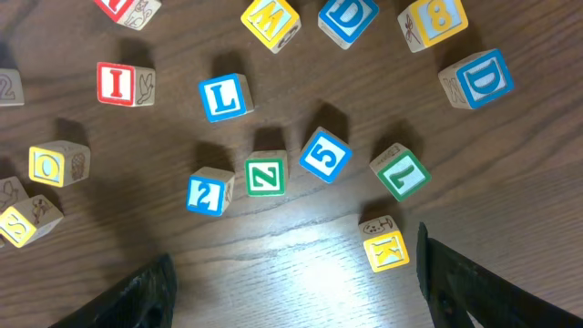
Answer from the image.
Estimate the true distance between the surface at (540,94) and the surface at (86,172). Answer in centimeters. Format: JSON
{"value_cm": 38.7}

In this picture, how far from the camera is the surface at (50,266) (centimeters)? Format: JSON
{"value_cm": 29.9}

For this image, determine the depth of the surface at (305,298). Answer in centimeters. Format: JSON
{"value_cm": 28.4}

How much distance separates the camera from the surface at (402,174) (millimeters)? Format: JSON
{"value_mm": 218}

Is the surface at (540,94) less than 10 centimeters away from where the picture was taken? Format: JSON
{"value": false}

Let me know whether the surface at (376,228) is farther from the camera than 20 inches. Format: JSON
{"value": false}

